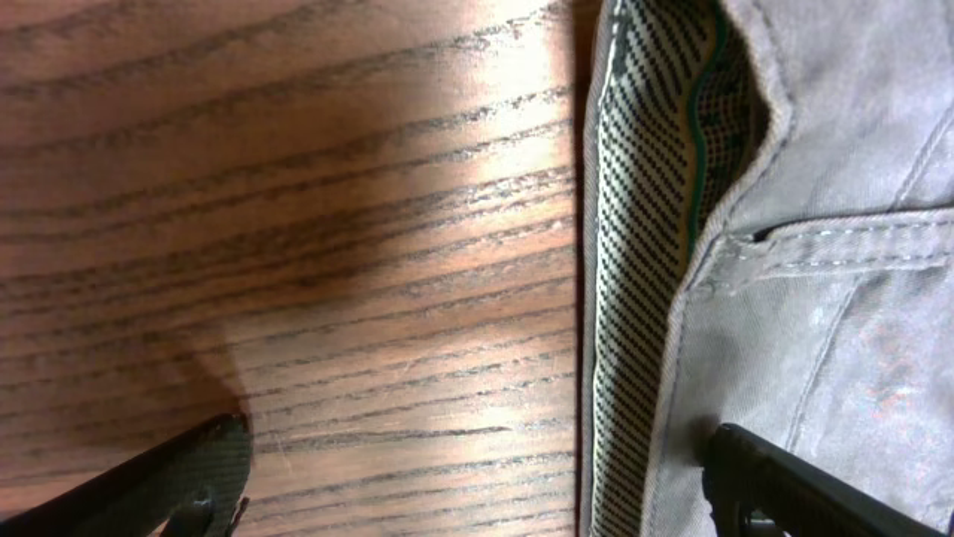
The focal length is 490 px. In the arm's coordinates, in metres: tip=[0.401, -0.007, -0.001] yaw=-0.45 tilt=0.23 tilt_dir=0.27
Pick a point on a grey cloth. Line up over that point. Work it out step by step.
Grey cloth: pixel (810, 355)
Spot straight below the gripper: (466, 414)
Offset right in the picture ≈ 0.073 m
Offset up in the picture ≈ 0.013 m
Picture right, in the arm's axes = (cos(yaw), sin(yaw)) = (cos(-0.45), sin(-0.45)) = (0.900, -0.435)
Picture up, in the arm's axes = (-sin(yaw), cos(yaw)) = (0.435, 0.900)
Move = offset right × picture right + offset up × picture up = 0.073 × (0.900, -0.435) + 0.013 × (0.435, 0.900) = (0.071, -0.020) m
Goal = tip + move = (0.401, -0.007) + (0.071, -0.020) = (0.472, -0.027) m
Distance to move = √(0.071² + (-0.020)²) = 0.074 m
Already lined up (within 0.02 m)? 0.074 ≥ 0.02, so no
